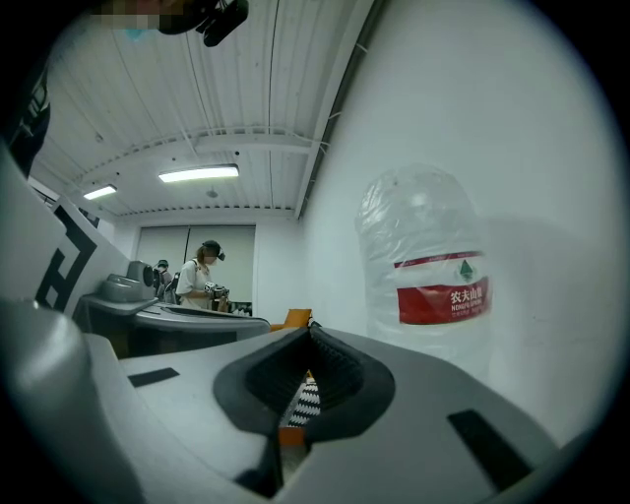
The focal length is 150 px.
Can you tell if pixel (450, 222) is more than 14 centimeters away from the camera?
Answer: yes
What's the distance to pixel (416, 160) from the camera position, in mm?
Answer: 452 millimeters
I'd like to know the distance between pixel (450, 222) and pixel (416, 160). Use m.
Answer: 0.450 meters
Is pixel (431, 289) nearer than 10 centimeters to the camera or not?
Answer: no
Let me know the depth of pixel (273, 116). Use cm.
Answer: 129.2 centimeters
